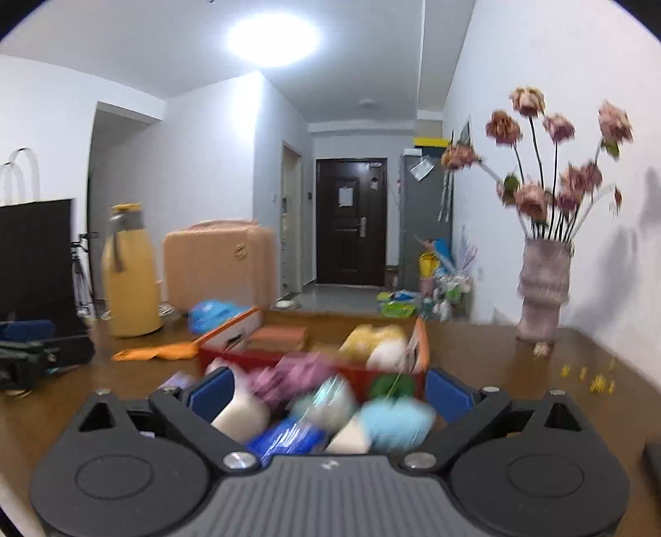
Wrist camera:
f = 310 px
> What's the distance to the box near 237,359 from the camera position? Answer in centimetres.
About 39.9 cm.
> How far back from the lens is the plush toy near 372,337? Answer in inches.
About 20.2 in.
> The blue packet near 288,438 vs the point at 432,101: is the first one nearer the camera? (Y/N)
Y.
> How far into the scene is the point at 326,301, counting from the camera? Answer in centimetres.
About 407.0 cm.
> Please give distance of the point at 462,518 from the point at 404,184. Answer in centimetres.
About 327.6 cm.
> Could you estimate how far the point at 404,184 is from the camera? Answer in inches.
About 117.6 in.
